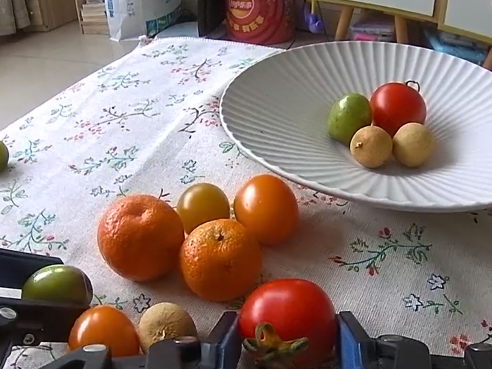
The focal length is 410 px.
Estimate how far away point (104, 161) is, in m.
0.27
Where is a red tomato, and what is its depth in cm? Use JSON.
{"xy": [289, 310], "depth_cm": 13.0}
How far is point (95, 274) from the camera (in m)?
0.20
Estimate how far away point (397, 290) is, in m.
0.19
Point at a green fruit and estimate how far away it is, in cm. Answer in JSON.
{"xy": [350, 113], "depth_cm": 24.5}
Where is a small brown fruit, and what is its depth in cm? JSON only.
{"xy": [372, 143], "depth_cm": 23.1}
